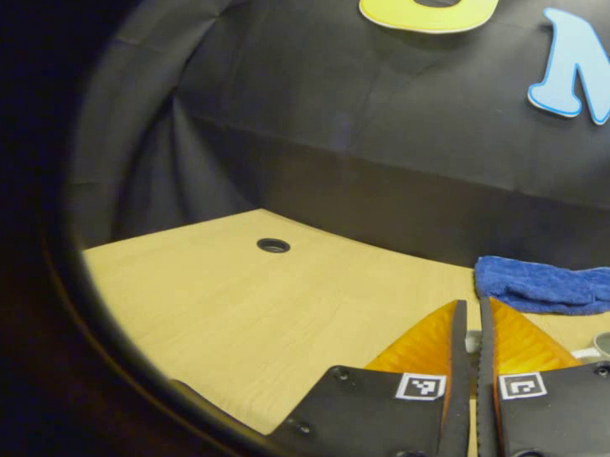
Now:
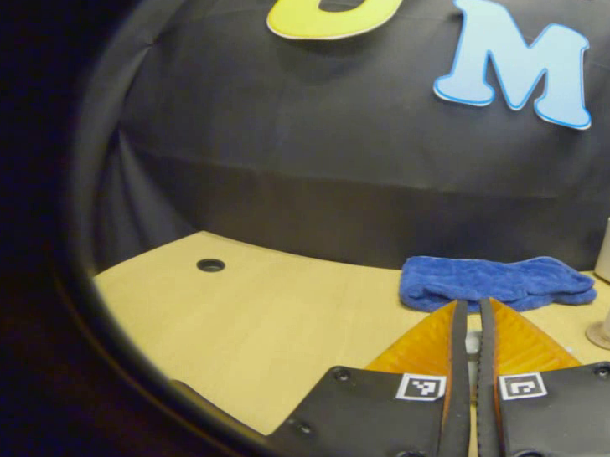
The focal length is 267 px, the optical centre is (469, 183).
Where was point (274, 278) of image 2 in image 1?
[343, 264]
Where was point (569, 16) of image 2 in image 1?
out of view
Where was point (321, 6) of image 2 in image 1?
out of view
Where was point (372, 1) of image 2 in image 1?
[467, 1]
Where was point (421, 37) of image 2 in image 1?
[514, 43]
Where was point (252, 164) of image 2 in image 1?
[332, 147]
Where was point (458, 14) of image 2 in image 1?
[548, 25]
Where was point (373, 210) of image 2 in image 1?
[455, 206]
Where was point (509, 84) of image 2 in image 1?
[595, 98]
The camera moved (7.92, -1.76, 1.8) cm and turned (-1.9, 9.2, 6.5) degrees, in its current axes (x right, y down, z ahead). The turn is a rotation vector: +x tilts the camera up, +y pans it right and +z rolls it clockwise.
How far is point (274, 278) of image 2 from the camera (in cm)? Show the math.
Same point in image 1: (343, 264)
Lens distortion: too large to triangulate
Depth ≈ 33.0 cm
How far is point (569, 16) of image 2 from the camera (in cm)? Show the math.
Same point in image 1: out of view, so can't triangulate
Depth ≈ 58.7 cm
